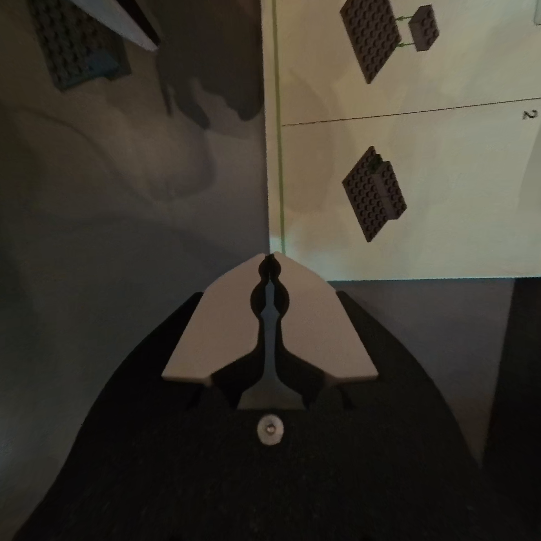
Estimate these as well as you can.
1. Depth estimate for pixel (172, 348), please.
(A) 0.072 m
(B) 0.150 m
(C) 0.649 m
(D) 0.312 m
(A)
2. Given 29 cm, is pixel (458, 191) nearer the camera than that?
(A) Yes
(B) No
(A)
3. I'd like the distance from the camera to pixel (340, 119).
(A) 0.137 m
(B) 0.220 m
(A)
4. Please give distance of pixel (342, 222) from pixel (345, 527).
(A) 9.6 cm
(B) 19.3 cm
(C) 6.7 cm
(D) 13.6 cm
(D)
